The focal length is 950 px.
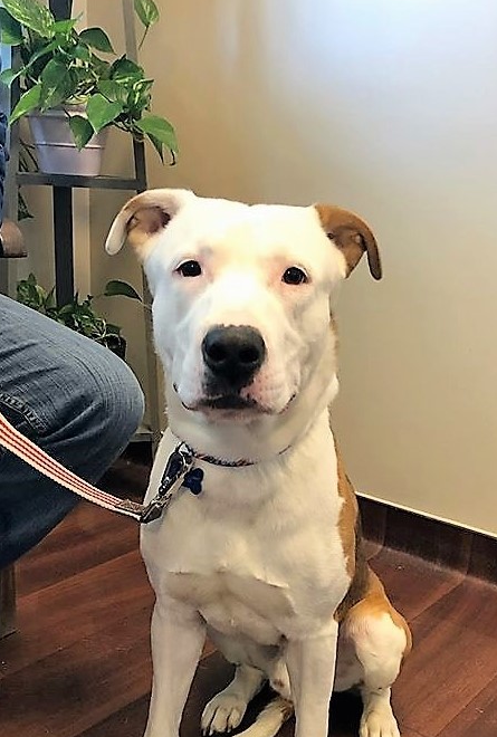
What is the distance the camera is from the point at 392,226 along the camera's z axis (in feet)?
6.63

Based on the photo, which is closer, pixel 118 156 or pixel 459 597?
pixel 459 597

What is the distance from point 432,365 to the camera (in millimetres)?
2029

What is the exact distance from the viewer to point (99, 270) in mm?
2688

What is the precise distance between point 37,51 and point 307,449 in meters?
1.31

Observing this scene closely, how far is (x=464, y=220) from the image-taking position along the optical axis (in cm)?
191

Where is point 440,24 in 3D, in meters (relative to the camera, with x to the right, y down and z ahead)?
(0.38, -0.68, 1.88)

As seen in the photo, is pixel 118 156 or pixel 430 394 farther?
pixel 118 156

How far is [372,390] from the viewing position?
84.2 inches

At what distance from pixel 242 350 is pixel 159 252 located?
0.77 ft

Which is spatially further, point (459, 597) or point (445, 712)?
point (459, 597)

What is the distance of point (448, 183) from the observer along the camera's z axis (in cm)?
193

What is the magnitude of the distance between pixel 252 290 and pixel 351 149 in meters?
1.10

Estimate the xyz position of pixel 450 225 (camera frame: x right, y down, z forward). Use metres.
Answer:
(0.41, -0.29, 1.94)

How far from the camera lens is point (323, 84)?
208 centimetres

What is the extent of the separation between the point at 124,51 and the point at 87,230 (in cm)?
50

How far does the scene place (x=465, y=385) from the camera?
1.99m

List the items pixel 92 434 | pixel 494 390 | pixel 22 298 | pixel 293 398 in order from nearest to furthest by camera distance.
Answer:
pixel 293 398, pixel 92 434, pixel 494 390, pixel 22 298

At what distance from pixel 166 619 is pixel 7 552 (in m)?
0.30

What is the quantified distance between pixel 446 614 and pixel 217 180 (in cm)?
115

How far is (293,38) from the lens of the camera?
83.2 inches

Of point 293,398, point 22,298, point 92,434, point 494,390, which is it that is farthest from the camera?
point 22,298

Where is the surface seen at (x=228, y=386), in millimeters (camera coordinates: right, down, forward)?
(-22, 20, 1035)
